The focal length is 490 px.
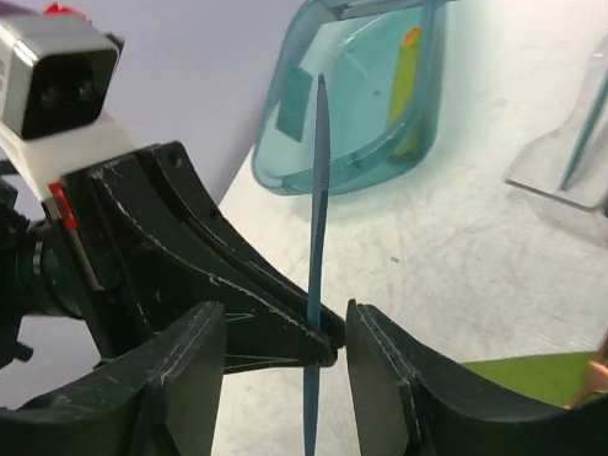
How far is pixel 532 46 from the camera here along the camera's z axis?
52.4cm

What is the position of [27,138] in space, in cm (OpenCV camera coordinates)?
(-11.2, -3.6, 19.2)

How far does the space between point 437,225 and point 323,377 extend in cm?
19.6

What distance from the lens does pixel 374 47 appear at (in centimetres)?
72.2

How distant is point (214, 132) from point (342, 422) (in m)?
0.53

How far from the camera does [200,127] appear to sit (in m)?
0.80

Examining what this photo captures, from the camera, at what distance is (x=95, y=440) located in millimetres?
51

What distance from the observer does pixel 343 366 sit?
19.39 inches

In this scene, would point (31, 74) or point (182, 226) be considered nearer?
point (31, 74)

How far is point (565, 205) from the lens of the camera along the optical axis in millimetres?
413

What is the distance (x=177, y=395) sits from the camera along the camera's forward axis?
87 millimetres

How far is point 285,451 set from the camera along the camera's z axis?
0.49m

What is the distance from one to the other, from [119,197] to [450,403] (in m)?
0.16

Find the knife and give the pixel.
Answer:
(313, 261)

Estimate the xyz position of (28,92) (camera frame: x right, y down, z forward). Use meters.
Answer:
(-0.103, -0.051, 0.178)

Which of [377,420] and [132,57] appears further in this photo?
[132,57]

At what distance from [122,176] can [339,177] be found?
34.7 cm
